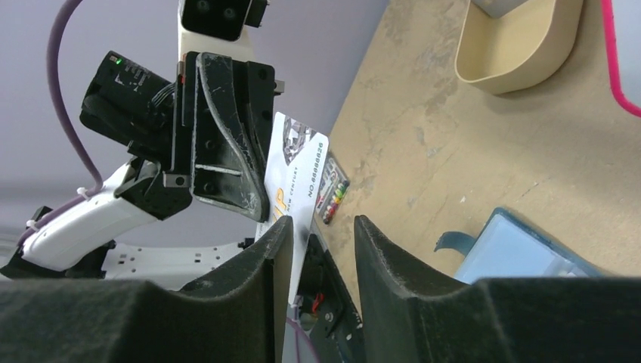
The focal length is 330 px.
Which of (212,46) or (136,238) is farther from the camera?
(136,238)

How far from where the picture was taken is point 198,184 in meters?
0.22

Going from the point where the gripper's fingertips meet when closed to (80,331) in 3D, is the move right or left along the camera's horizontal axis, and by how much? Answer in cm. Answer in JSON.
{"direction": "left", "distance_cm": 2.2}

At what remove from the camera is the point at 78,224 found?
0.36m

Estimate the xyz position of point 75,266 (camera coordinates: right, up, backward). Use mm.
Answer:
(-322, -102, -417)

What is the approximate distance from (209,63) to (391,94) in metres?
0.38

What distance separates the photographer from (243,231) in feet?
2.77

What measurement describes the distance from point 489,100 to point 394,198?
0.17 metres

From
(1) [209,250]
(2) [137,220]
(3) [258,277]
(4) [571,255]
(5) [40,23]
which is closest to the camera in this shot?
(3) [258,277]

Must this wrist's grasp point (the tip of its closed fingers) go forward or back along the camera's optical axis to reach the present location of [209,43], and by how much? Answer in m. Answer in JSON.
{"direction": "forward", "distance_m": 0.088}

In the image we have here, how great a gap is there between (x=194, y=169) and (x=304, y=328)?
1.505ft

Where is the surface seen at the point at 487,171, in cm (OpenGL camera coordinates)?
(16.6, 1.6, -33.6)

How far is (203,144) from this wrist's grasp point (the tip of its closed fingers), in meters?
0.12

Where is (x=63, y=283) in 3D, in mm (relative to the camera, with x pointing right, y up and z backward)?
(-28, -10, -34)

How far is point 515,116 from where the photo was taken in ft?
1.06

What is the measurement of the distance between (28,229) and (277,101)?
0.47 m

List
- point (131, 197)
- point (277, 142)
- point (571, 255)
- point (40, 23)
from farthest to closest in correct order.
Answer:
point (40, 23) > point (131, 197) > point (571, 255) > point (277, 142)

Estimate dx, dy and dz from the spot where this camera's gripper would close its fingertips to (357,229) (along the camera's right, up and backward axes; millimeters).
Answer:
(13, -1, 27)

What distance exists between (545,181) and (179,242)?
0.77m

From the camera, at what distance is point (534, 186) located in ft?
0.94

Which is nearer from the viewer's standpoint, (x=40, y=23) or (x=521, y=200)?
(x=521, y=200)

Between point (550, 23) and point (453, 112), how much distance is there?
14.4 centimetres

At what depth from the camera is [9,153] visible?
0.60 m

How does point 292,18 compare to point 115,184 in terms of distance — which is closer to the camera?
point 115,184

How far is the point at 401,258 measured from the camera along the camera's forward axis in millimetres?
92

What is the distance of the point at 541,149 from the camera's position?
291 mm

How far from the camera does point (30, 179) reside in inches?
24.66
